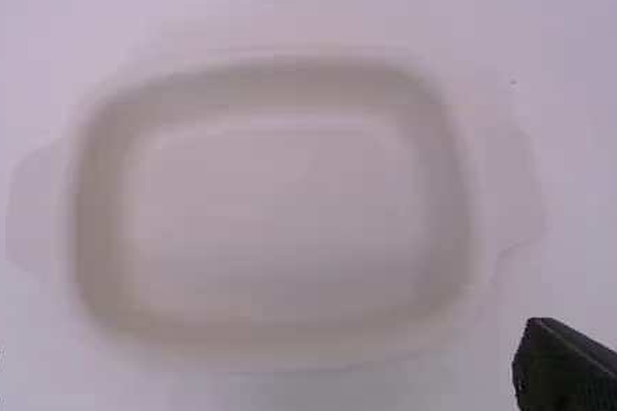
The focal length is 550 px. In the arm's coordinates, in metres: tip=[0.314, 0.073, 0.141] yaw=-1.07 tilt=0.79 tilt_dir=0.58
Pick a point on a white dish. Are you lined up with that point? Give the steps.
White dish: at (272, 212)
Going straight down, the gripper lands at: (286, 351)
Error right in the image ≈ -0.006 m
Error up in the image ≈ 0.067 m
Image right, in the arm's axes = (cos(yaw), sin(yaw)) = (cos(-1.07), sin(-1.07)) = (0.480, -0.877)
Image up, in the arm's axes = (-sin(yaw), cos(yaw)) = (0.877, 0.480)
Move = error right * image right + error up * image up = -0.006 * (0.480, -0.877) + 0.067 * (0.877, 0.480) = (0.056, 0.037) m
New position = tip + move = (0.314, 0.073) + (0.056, 0.037) = (0.370, 0.110) m
Distance to move = sqrt(0.056^2 + 0.037^2) = 0.067 m
Lined up (within 0.02 m)? 0.067 >= 0.02, so no
